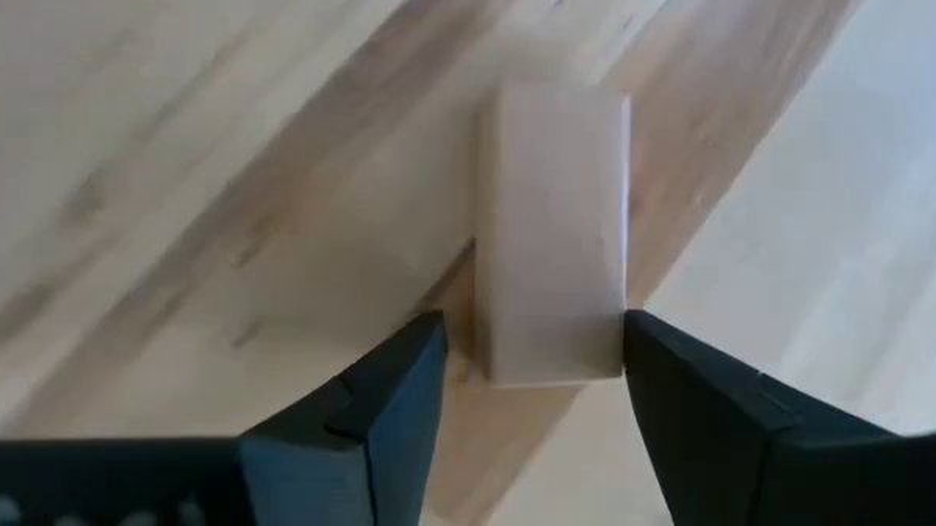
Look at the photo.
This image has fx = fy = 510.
Q: sideways and vertical correction to aim the gripper at the plain light-wood block near <551, 229>? Use mm. Roughly is fine.
A: The horizontal and vertical correction to target the plain light-wood block near <551, 229> is 1 mm to the right and 23 mm up.
